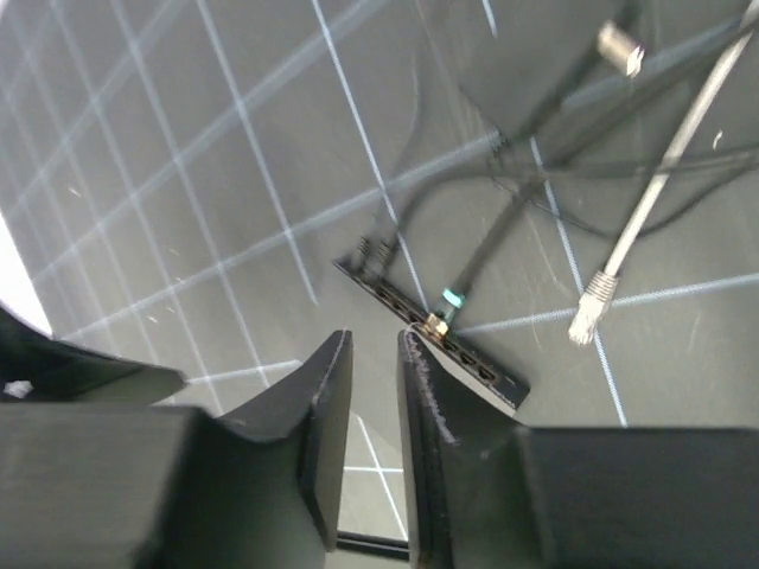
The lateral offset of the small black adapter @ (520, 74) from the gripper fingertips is 0.08 meters right.
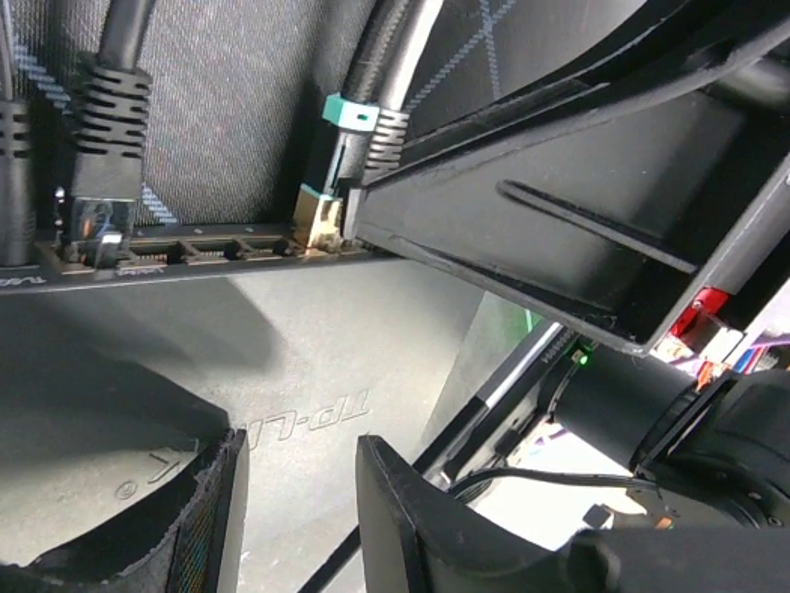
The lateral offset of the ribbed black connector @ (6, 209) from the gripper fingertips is 0.05 meters left.
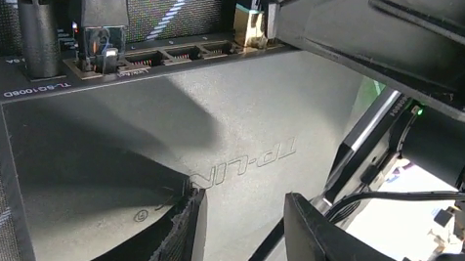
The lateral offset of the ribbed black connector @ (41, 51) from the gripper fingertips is 0.05 meters left.
